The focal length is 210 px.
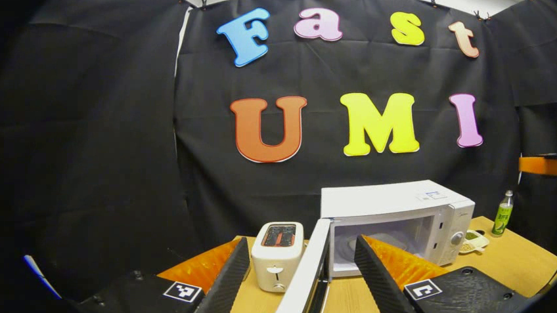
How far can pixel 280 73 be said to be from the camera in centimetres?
82.1

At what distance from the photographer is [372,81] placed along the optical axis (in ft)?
2.55

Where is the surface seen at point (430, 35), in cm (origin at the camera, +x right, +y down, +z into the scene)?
(74.8, -70.7, 68.3)

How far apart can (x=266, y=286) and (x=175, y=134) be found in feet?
2.38

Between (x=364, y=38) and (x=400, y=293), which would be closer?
(x=400, y=293)

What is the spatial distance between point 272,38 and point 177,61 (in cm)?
46.6

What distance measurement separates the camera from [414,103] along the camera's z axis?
2.472ft

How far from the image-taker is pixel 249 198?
0.83 m

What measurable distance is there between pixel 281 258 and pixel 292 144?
512mm

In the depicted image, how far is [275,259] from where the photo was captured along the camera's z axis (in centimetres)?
41.2

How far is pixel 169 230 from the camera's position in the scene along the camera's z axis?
0.74 meters

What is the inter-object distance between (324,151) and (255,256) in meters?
0.53

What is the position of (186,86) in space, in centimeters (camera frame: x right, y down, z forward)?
(-41.7, -34.0, 81.8)

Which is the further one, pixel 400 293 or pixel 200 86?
pixel 200 86

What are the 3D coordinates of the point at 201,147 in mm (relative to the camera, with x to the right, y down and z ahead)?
(-319, -41, 830)

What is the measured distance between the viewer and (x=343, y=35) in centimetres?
77.6

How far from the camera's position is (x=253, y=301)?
40.6cm

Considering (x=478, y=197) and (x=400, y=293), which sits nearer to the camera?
(x=400, y=293)

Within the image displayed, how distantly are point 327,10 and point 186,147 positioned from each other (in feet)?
3.21

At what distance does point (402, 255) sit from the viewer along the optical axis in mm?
97

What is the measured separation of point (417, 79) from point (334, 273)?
949 millimetres
